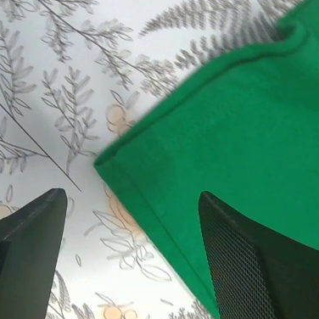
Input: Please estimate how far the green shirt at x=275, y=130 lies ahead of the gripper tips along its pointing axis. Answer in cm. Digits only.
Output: 4.2
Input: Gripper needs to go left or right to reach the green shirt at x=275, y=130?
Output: right
